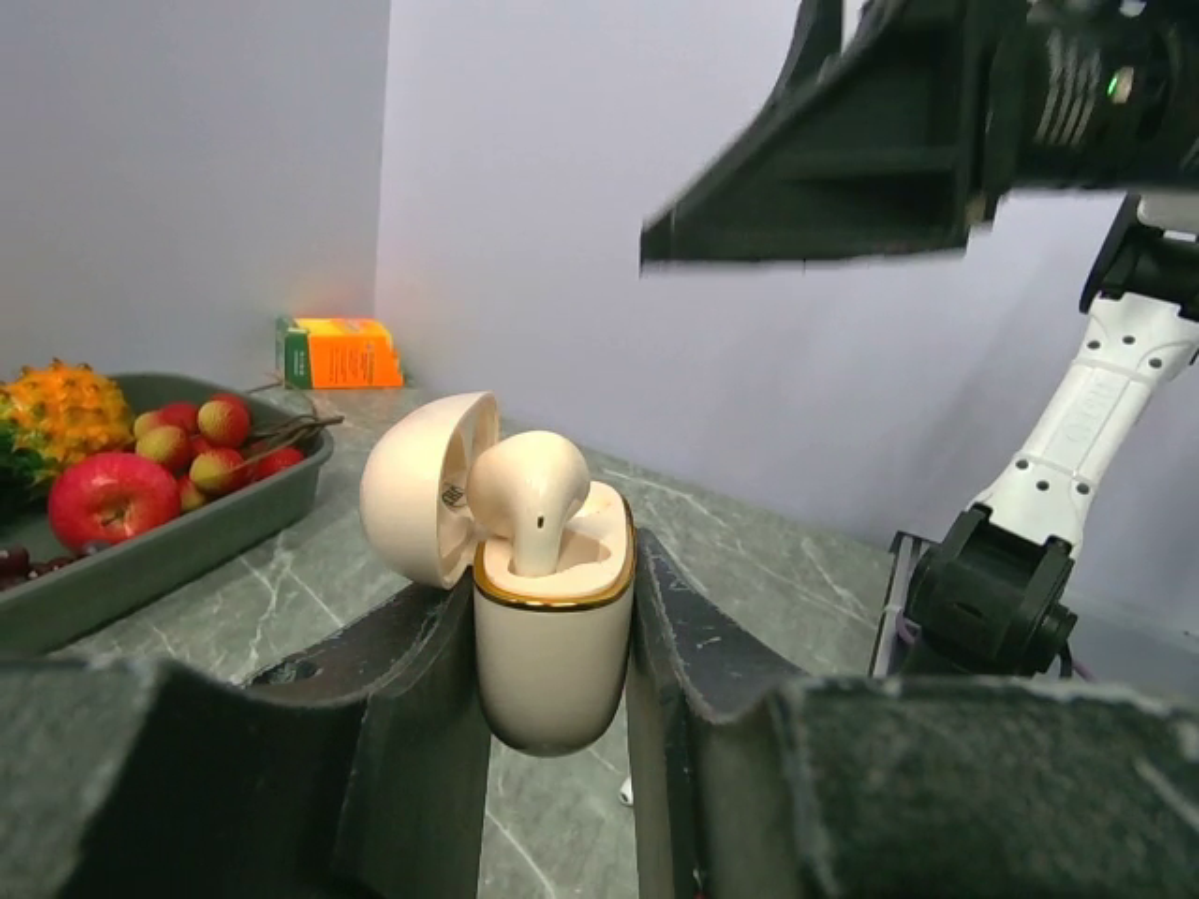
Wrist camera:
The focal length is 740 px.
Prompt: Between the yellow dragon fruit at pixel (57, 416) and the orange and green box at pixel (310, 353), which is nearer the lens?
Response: the yellow dragon fruit

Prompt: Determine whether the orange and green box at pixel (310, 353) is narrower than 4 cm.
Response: nope

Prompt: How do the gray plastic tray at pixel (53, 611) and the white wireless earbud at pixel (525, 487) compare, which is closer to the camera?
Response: the white wireless earbud

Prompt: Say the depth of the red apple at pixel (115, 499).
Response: 49.2 cm

